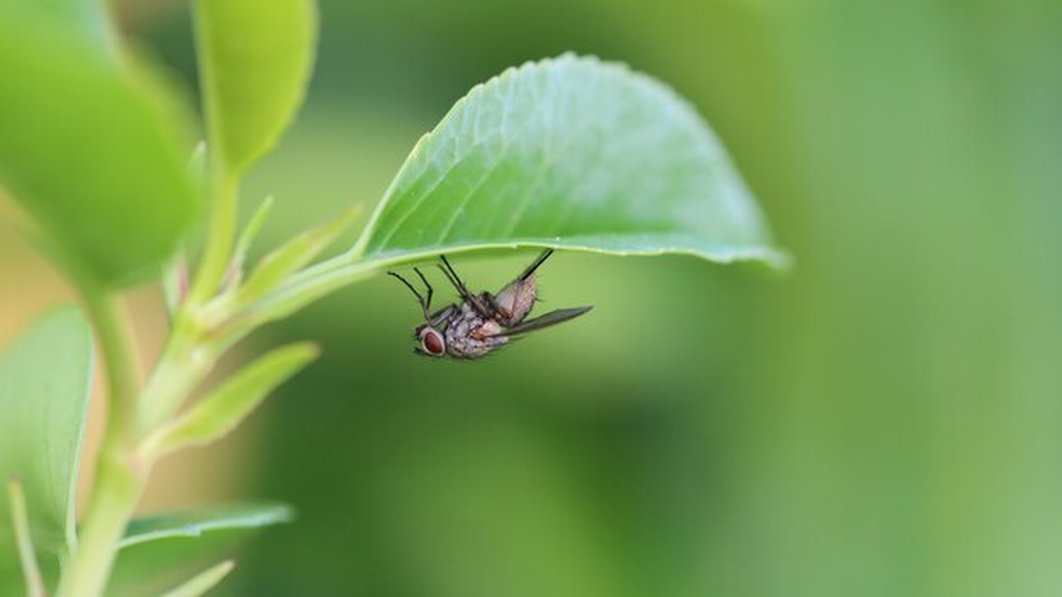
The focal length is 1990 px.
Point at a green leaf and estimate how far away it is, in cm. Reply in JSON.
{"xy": [570, 173], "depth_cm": 8.7}
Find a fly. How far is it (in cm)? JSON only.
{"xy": [482, 314], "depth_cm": 10.6}
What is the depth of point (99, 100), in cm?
6.4
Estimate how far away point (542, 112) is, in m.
0.084
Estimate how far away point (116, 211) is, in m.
0.067
